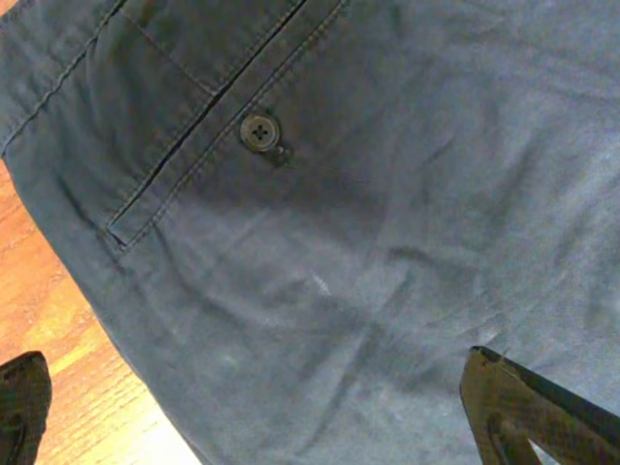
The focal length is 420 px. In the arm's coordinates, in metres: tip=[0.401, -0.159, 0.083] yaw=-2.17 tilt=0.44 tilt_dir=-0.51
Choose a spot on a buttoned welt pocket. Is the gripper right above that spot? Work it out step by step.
Buttoned welt pocket: at (258, 131)
Where the gripper would land: (260, 320)
Offset right in the picture ≈ -0.001 m
Offset up in the picture ≈ 0.074 m
Picture right, in the arm's axes = (cos(yaw), sin(yaw)) = (cos(-2.17), sin(-2.17)) = (-0.564, -0.826)
Picture up, in the arm's axes = (-sin(yaw), cos(yaw)) = (0.826, -0.564)
Move = offset right × picture right + offset up × picture up = -0.001 × (-0.564, -0.826) + 0.074 × (0.826, -0.564) = (0.062, -0.041) m
Target = tip + move = (0.401, -0.159) + (0.062, -0.041) = (0.463, -0.200) m
Length of the move = √(0.062² + (-0.041)²) = 0.074 m
Lined up (within 0.02 m)? 0.074 ≥ 0.02, so no
